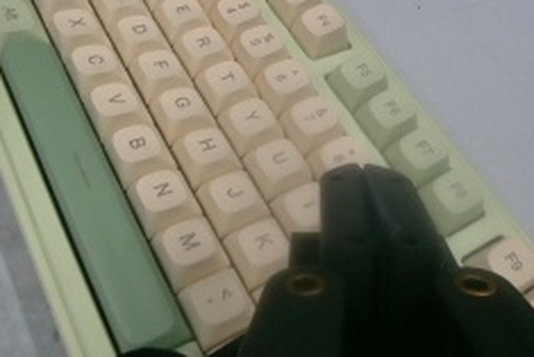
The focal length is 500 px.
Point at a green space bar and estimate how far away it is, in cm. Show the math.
Location: (130, 287)
Edge pixels: (60, 206), (115, 180)
Size in the image = sqrt((115 - 60)**2 + (206 - 180)**2) = 61 px
Actual size ~ 1.7 cm
Depth = focal length * actual size / size in the image = 500 * 1.7 / 61 = 13.9 cm
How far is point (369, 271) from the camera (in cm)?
8.2
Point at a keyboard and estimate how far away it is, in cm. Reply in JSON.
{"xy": [182, 85], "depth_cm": 17.2}
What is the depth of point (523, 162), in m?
0.233
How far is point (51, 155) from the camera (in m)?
0.146
